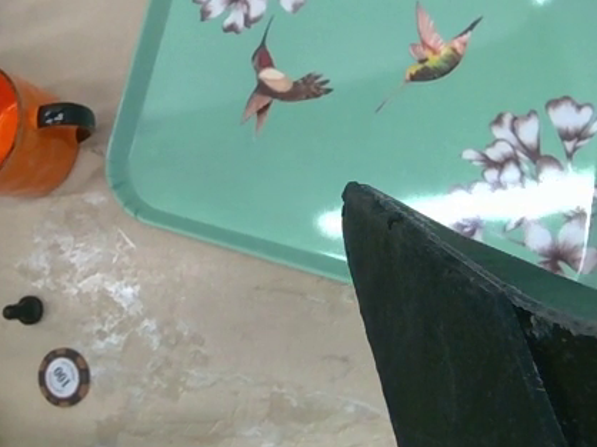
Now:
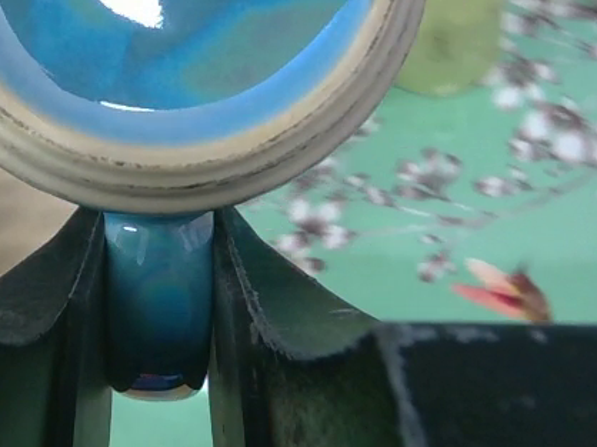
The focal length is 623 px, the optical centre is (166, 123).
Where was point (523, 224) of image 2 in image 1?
out of view
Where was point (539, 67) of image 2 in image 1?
out of view
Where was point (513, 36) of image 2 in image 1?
out of view
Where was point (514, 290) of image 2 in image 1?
out of view
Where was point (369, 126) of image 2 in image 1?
out of view
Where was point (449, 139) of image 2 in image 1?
out of view
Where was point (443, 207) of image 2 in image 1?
out of view
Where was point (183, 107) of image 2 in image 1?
out of view
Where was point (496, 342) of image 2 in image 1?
on the gripper
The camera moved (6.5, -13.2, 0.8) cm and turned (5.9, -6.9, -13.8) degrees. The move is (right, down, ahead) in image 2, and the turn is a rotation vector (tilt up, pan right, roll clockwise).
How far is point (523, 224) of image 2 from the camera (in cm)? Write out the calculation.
Same point in image 1: out of view, so can't triangulate
Estimated depth ≈ 37.6 cm
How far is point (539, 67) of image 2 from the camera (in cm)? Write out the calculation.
Same point in image 1: out of view, so can't triangulate
Estimated depth ≈ 40.9 cm
